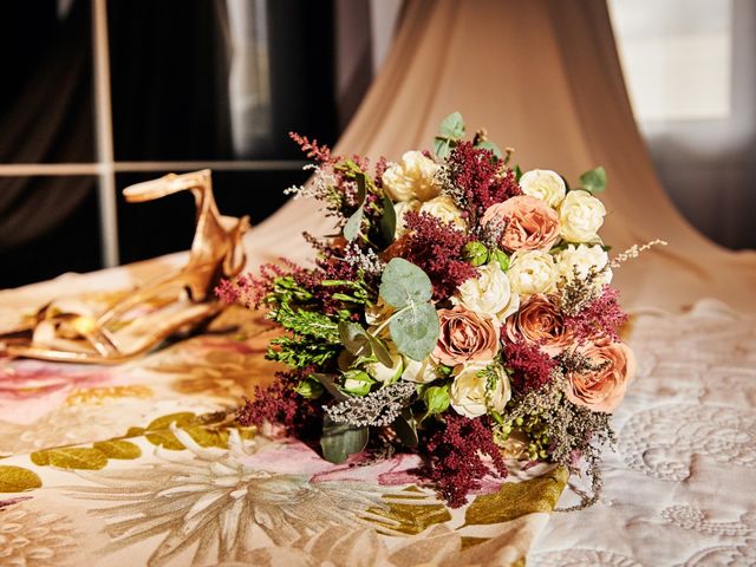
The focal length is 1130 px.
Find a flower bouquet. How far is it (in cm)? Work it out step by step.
Pixel: (445, 314)
Endpoints: (219, 289), (630, 350)
Apparent size = sqrt((630 - 219)**2 + (350 - 289)**2) = 416 px
Real size ~ 35.1 cm
Depth = focal length * real size / apparent size = 1130 * 35.1 / 416 = 95.3 cm
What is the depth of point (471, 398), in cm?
93.1
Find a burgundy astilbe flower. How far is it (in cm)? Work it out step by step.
Pixel: (462, 457)
Endpoints: (449, 504), (475, 418)
Apparent size = sqrt((475 - 449)**2 + (504 - 418)**2) = 90 px
Real size ~ 7.4 cm
Depth = focal length * real size / apparent size = 1130 * 7.4 / 90 = 92.9 cm
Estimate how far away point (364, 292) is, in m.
0.95
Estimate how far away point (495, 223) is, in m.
0.95
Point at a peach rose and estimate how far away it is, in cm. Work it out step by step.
Pixel: (525, 223)
Endpoints: (486, 210), (558, 234)
Apparent size = sqrt((558 - 486)**2 + (234 - 210)**2) = 76 px
Real size ~ 6.4 cm
Depth = focal length * real size / apparent size = 1130 * 6.4 / 76 = 95.2 cm
